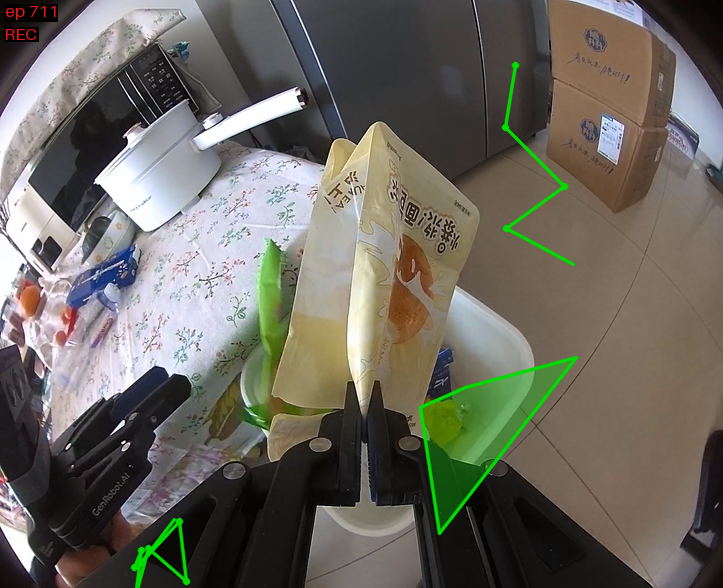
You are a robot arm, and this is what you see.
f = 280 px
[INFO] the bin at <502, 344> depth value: 23.3 centimetres
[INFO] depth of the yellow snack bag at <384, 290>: 10.3 centimetres
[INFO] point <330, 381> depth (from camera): 12.5 centimetres
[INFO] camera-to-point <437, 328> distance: 14.1 centimetres
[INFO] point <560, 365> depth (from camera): 42.1 centimetres
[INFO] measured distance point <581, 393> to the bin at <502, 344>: 33.5 centimetres
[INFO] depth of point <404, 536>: 36.3 centimetres
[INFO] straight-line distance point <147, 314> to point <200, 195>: 25.2 centimetres
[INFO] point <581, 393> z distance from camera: 38.5 centimetres
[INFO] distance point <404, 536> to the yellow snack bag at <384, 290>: 46.5 centimetres
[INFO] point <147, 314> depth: 29.4 centimetres
